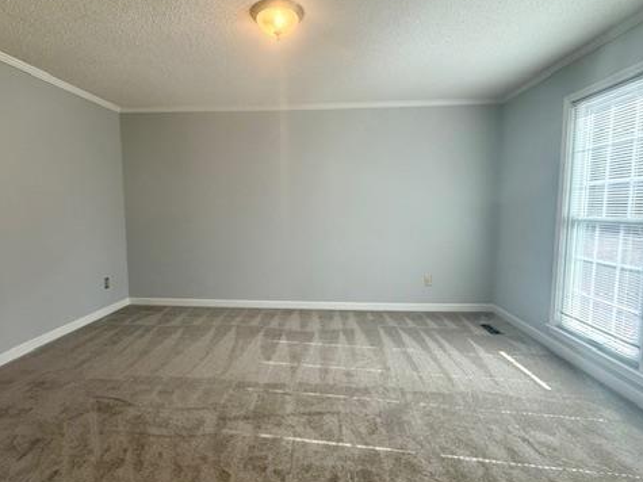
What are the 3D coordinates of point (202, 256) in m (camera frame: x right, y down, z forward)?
(-1.56, 0.20, 4.16)

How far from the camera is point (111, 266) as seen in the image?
3866 millimetres

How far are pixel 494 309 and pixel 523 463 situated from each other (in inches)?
103

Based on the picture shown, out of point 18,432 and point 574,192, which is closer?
point 18,432

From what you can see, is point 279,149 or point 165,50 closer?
point 165,50

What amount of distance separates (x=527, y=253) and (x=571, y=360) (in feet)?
3.56

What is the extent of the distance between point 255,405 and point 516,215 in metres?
3.26

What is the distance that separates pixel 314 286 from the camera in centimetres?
419

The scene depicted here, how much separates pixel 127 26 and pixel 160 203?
7.62 feet

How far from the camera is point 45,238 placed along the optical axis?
2.92m

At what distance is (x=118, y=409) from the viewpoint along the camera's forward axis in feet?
6.65

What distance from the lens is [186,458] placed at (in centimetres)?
165

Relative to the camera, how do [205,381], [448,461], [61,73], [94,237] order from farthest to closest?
1. [94,237]
2. [61,73]
3. [205,381]
4. [448,461]

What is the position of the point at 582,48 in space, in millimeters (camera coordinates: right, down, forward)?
(2018, -1510, 2704)

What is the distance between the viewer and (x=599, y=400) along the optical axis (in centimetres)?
233

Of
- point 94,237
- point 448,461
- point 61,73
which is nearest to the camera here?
point 448,461

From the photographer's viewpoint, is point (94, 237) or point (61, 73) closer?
point (61, 73)

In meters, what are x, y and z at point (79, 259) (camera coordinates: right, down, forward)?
(-2.59, 0.19, 3.34)

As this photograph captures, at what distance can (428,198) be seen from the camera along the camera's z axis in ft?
13.3

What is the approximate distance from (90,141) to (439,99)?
3.99 meters

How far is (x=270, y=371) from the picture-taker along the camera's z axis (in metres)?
2.58

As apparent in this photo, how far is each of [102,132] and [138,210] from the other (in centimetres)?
100

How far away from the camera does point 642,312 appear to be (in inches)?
89.8
